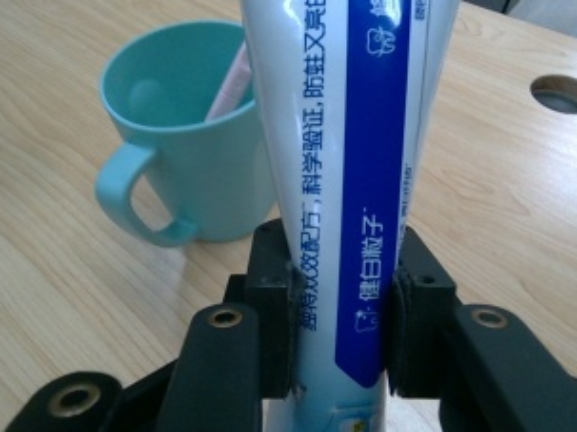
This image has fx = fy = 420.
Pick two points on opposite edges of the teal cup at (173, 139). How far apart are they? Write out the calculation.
Real size ~ 11.4 cm
Endpoints: (153, 31), (193, 239)
Size in pixels = sqrt((193 - 153)**2 + (239 - 31)**2) = 212 px
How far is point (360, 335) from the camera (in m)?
0.080
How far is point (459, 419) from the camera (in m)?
0.070
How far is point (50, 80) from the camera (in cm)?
36.4
